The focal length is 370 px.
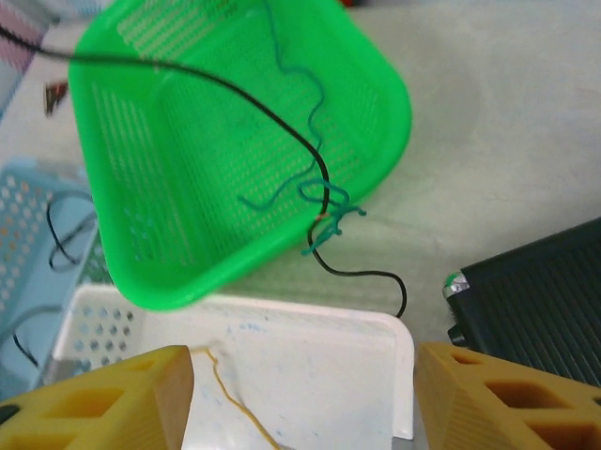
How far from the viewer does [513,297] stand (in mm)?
211

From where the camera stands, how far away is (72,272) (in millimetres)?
452

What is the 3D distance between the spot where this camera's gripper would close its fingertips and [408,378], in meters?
0.13

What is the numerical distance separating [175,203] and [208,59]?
20.3cm

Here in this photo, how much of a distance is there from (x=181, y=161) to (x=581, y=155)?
38.4cm

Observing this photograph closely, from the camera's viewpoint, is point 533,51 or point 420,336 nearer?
point 420,336

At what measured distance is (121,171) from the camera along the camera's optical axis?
0.36 metres

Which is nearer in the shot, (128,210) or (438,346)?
(438,346)

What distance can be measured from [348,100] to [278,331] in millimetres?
218

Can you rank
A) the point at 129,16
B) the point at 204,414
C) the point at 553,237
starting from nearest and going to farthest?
the point at 553,237 → the point at 204,414 → the point at 129,16

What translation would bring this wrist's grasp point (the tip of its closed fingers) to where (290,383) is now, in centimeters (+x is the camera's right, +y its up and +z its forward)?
(-0.6, -9.8, 21.6)

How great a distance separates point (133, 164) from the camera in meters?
0.38

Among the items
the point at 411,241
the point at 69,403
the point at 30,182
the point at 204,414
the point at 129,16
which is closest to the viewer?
the point at 69,403

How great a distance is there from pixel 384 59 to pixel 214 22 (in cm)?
30.0

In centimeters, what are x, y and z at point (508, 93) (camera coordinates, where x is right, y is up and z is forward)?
(18.2, 11.4, 31.3)

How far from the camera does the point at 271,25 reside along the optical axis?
0.44 m

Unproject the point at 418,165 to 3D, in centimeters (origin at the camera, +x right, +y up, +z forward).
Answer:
(10.8, 5.4, 32.6)

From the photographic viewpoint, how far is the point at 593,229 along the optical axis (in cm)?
20.8

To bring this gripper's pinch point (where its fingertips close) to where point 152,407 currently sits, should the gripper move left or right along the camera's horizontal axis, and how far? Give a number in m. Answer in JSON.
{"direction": "left", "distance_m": 0.030}

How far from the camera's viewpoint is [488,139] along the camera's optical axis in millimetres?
309

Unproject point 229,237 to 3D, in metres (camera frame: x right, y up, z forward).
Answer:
(-0.067, -0.011, 0.375)

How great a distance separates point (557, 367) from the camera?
194 mm

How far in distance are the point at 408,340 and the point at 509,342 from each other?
0.06 meters

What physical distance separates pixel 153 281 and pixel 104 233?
0.206 ft

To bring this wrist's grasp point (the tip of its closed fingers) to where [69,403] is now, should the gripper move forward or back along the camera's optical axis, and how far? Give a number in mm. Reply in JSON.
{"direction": "back", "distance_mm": 24}

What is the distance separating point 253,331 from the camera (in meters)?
0.34

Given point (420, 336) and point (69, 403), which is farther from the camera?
point (420, 336)
